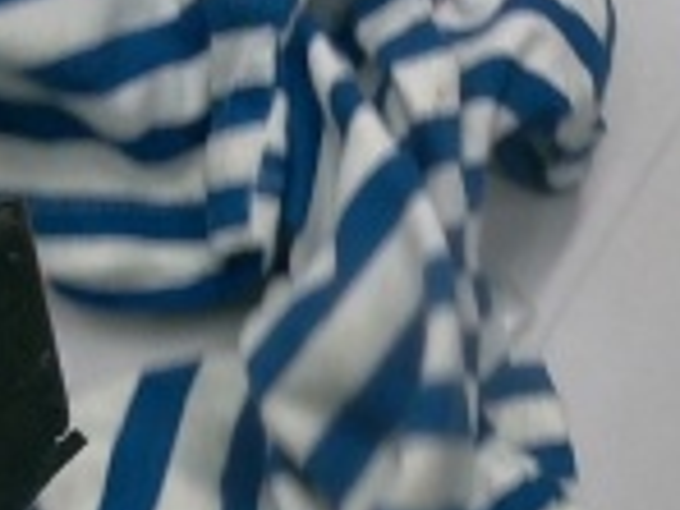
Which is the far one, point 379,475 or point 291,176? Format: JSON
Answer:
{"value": "point 291,176"}
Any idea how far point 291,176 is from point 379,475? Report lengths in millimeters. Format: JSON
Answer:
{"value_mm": 61}
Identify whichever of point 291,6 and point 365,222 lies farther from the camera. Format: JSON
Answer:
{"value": "point 291,6"}
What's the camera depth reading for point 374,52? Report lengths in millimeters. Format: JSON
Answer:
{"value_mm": 195}
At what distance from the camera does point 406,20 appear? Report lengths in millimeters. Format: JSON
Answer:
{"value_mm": 194}
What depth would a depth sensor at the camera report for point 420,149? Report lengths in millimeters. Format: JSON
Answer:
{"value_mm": 182}
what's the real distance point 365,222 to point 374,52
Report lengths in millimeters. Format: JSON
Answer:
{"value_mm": 45}
